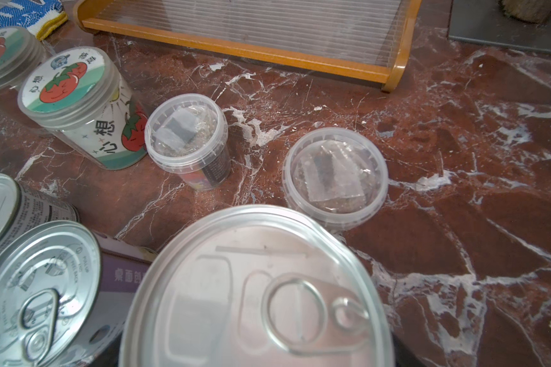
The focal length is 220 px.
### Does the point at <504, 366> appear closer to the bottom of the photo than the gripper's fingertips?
yes

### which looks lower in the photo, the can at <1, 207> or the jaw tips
the jaw tips

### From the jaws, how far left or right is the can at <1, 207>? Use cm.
left 20.2 cm

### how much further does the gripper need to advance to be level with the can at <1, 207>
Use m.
0.079 m

